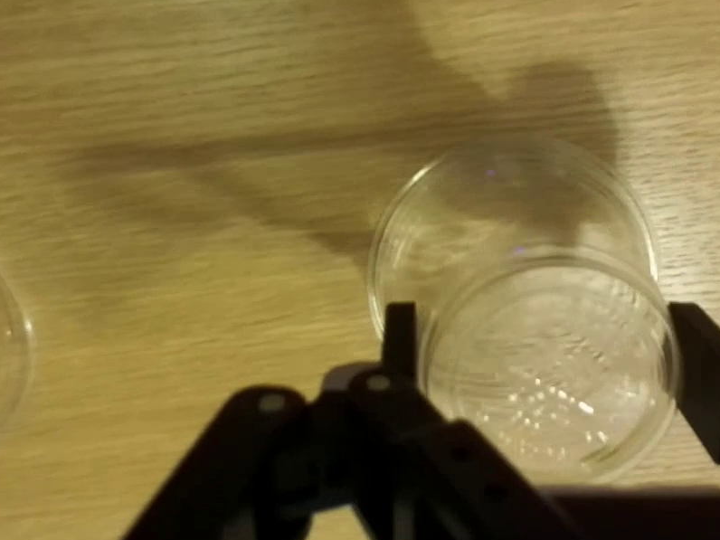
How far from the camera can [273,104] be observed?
8.08 inches

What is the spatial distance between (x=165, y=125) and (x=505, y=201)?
0.108 meters

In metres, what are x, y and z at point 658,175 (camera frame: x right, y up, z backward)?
(0.095, 0.030, -0.203)

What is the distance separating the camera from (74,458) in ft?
0.818

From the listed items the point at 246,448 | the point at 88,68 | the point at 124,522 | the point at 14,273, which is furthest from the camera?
the point at 124,522

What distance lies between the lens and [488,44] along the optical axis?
0.195 meters

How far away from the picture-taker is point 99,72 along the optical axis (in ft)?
0.676

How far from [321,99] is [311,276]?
5.7 centimetres

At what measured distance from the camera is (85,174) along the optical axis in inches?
8.52

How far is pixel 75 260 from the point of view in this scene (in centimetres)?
22.5

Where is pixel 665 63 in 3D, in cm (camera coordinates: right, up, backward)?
(9.2, 6.2, -19.3)

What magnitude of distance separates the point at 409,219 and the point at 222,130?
64 mm

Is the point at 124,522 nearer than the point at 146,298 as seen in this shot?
No

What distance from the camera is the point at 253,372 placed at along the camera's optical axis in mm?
235

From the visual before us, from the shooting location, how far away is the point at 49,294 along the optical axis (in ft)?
0.754

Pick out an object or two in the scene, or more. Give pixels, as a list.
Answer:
- cup (547, 364)

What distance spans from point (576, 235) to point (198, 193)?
121mm

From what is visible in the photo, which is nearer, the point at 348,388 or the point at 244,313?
the point at 348,388
